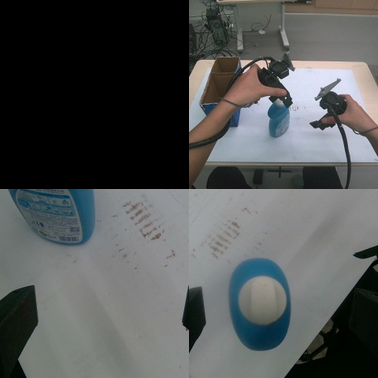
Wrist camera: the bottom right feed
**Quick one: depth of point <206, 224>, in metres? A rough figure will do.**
It's about 0.28 metres away.

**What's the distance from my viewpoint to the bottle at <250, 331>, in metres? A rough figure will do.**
It's roughly 0.13 metres from the lens.

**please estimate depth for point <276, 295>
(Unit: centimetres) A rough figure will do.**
I'd say 11 centimetres.

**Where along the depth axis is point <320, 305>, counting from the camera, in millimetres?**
The depth is 322 millimetres.

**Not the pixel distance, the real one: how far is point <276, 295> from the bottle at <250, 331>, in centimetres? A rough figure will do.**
Around 4 centimetres.

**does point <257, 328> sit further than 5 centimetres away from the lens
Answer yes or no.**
Yes

